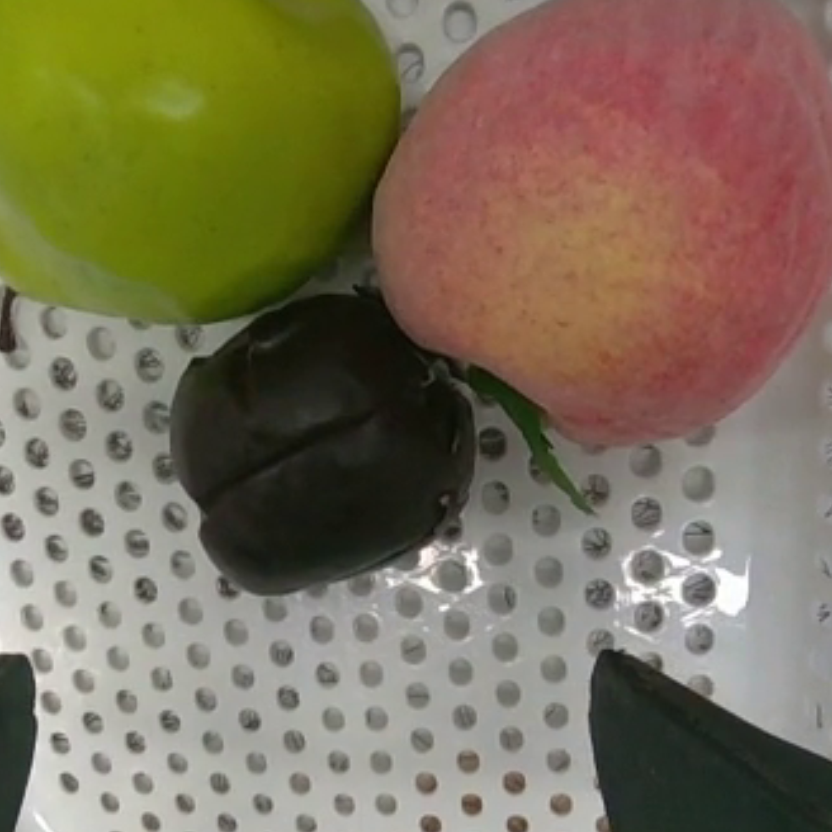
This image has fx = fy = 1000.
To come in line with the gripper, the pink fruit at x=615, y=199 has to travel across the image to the left.
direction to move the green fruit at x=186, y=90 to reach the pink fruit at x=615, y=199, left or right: right
